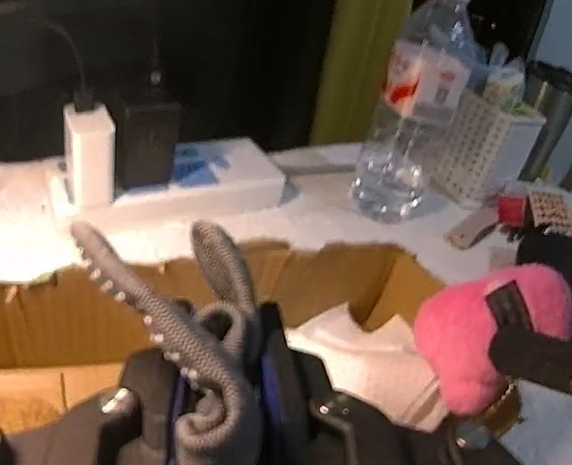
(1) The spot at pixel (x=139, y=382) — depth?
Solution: It's 86 millimeters away.
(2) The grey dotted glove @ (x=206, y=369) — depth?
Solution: It's 80 millimeters away.
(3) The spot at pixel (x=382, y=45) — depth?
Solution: It's 965 millimeters away.
